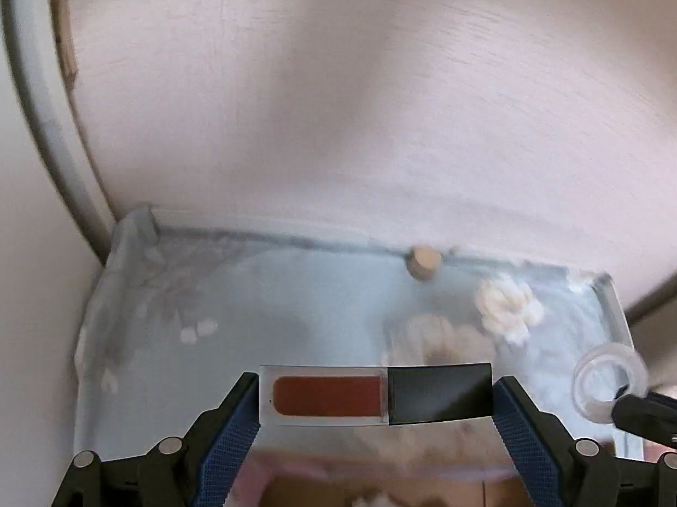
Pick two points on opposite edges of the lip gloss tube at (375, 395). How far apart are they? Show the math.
Actual size ≈ 1.9 cm
Opposite edges: (375, 366), (375, 424)
Apparent size = 424 - 366 = 58 px
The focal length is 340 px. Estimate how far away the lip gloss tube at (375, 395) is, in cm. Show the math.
Distance from the camera = focal length × actual size / apparent size = 340 × 1.9 / 58 = 11.1 cm
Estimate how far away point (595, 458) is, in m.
0.06
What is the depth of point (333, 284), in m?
0.35
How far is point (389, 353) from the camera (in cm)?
32.3
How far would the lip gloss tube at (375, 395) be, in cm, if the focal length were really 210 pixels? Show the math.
Distance from the camera = focal length × actual size / apparent size = 210 × 1.9 / 58 = 6.9 cm
